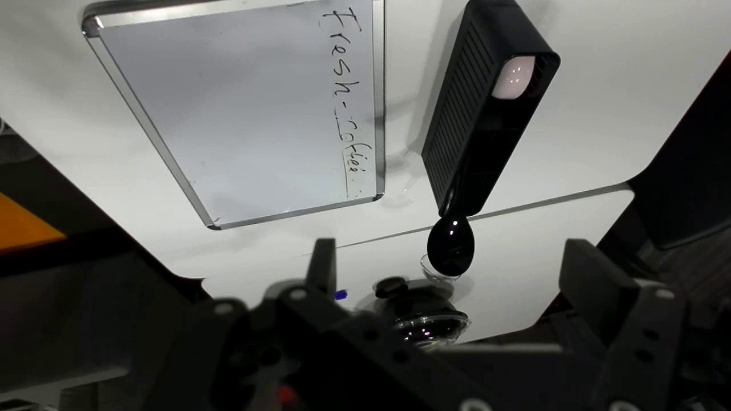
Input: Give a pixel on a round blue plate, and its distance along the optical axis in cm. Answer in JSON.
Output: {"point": null, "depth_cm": null}
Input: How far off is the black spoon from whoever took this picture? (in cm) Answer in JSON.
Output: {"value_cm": 46.3}
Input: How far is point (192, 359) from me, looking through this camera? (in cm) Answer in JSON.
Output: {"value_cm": 9.0}
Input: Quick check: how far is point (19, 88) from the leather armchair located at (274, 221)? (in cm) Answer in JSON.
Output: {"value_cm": null}
